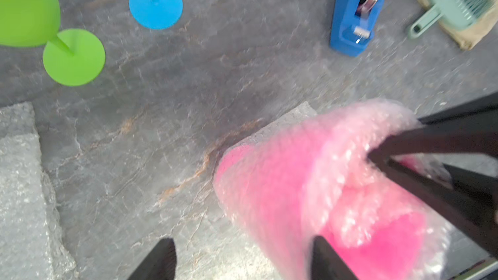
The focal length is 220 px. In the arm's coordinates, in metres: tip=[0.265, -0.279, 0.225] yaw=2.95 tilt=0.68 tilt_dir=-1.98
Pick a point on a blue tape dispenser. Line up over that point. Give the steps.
Blue tape dispenser: pixel (357, 12)
Spot straight below the gripper: (207, 196)
Offset right in the picture: about 0.218 m
Offset up in the picture: about 0.253 m
Picture right, in the arm's axes = (cos(yaw), sin(yaw)) = (cos(2.95), sin(2.95)) = (-0.982, 0.190)
Picture up, in the arm's axes = (-sin(yaw), cos(yaw)) = (-0.190, -0.982)
Move = offset right * picture right + offset up * picture up = 0.218 * (-0.982, 0.190) + 0.253 * (-0.190, -0.982) = (-0.262, -0.207) m
Target = tip + move = (0.265, -0.279) + (-0.262, -0.207) = (0.003, -0.486) m
Length of the move = sqrt((-0.262)^2 + (-0.207)^2) = 0.334 m
Lined up before moving (within 0.02 m)? 0.334 >= 0.02, so no
